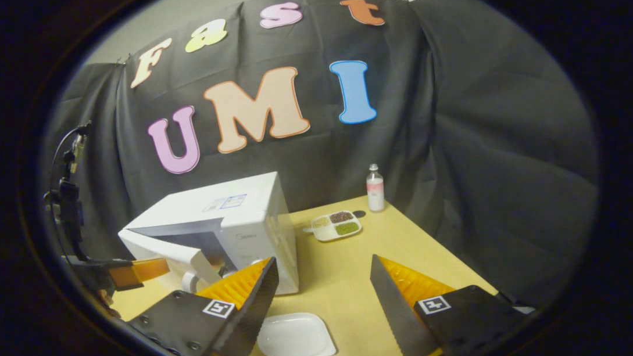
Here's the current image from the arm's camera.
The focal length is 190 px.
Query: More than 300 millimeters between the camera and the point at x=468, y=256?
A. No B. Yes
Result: B
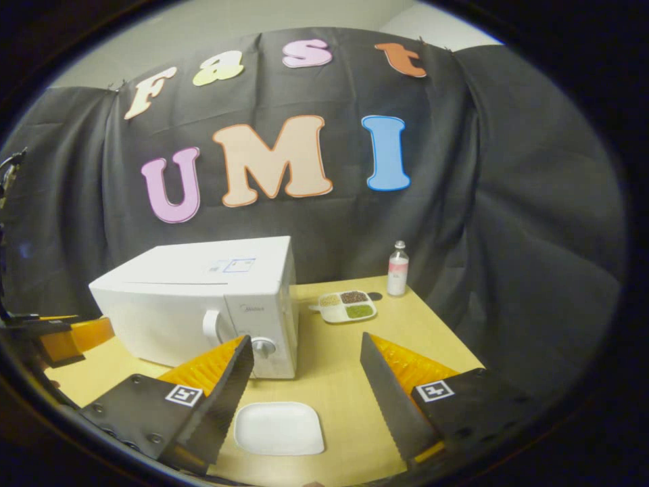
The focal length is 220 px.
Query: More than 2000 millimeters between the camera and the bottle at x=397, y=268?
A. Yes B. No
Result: B
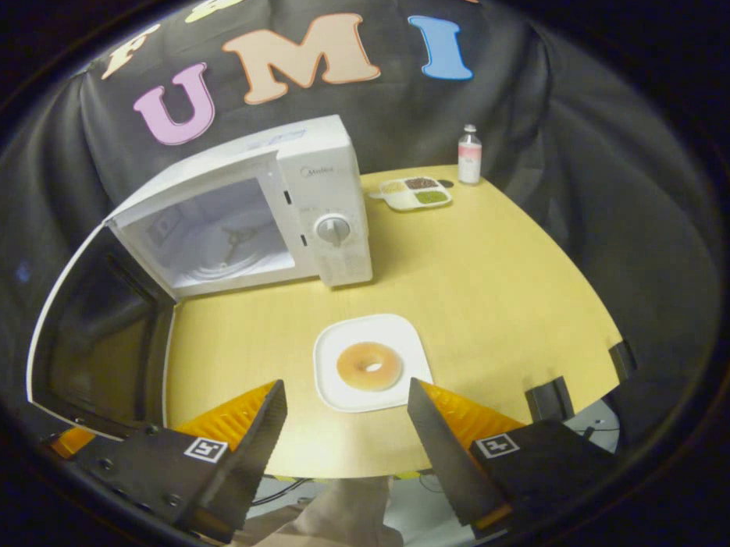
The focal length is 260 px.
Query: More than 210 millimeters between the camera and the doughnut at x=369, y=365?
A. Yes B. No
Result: A
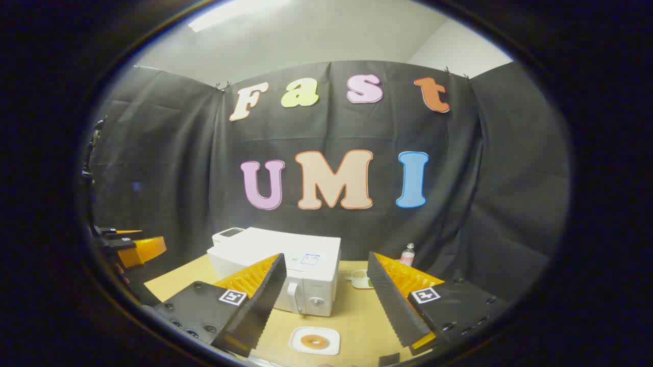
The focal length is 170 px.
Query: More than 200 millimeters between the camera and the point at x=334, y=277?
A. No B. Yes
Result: B
